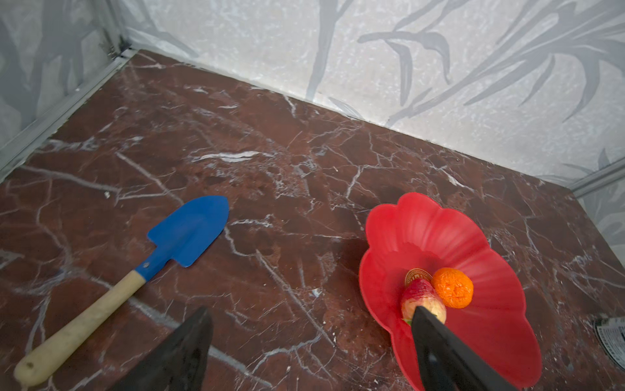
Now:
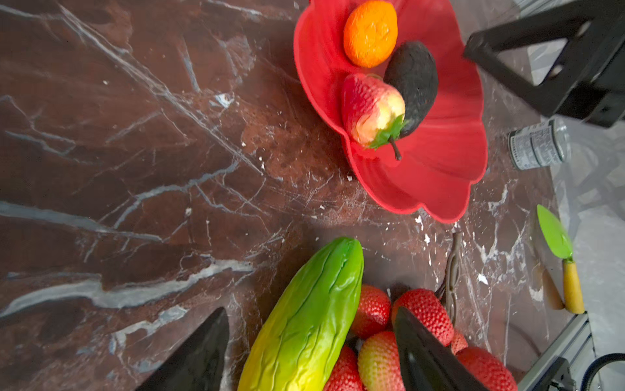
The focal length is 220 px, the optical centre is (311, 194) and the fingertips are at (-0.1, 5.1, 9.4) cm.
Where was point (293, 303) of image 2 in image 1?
out of view
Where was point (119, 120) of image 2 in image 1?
[266, 305]
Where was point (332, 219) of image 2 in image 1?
out of view
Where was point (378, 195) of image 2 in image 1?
[414, 381]
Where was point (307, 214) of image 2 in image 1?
[364, 386]
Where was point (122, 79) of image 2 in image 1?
[271, 282]
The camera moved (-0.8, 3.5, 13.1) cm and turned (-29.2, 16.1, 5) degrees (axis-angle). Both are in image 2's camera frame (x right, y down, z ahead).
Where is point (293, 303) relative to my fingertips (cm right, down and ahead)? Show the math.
In image 1: out of view, so can't triangulate
Estimated depth ≈ 13.6 cm
Right of the camera ≈ -1.1 cm
Down from the camera ≈ 6.3 cm
From the fingertips = (right, down, depth) - fingertips = (-1.1, 6.3, 13.6) - (-0.1, 5.1, 9.4) = (-1.0, 1.2, 4.2) cm
Between the fingers? no
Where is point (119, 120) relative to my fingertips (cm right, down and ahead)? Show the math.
In image 1: (266, 305)
Lens distortion: small
Corrected for the turn = (266, 305) rotated by (29.2, -16.1, -5) degrees = (210, 194)
Shift in x = 210 - 119 = 91 px
Pixels from centre = 210 - 311 = -101 px
Depth = (focal length · move right - pixels from centre · move ahead) / shift = (220 · (-0.8) - (-101) · 13.1) / 91 = (-176 - (-1323.1)) / 91 = 1147.1 / 91 = 12.6 cm
Right of the camera ≈ -11.1 cm
Down from the camera ≈ -3.9 cm
From the fingertips = (right, down, depth) - fingertips = (-11.1, -3.9, 12.6) - (-0.1, 5.1, 9.4) = (-11.0, -9.0, 3.2) cm
Between the fingers? no
